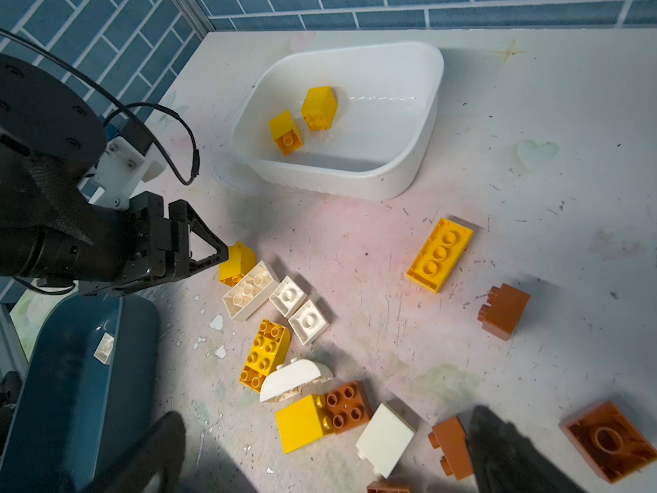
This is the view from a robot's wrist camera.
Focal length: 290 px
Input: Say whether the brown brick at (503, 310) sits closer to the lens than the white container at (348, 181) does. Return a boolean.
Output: true
